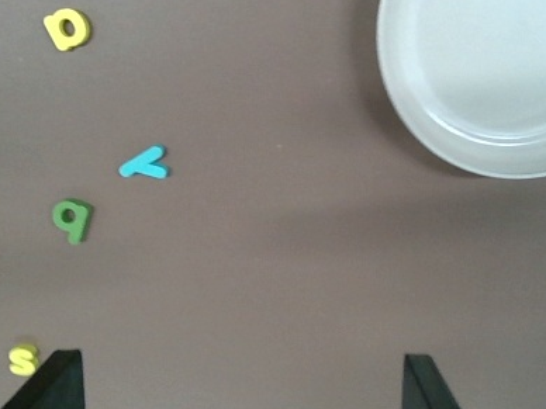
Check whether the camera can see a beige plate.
Yes.
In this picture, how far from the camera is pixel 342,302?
I'd estimate 16.8 inches.
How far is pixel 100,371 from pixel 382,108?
About 12.1 inches, straight-line.
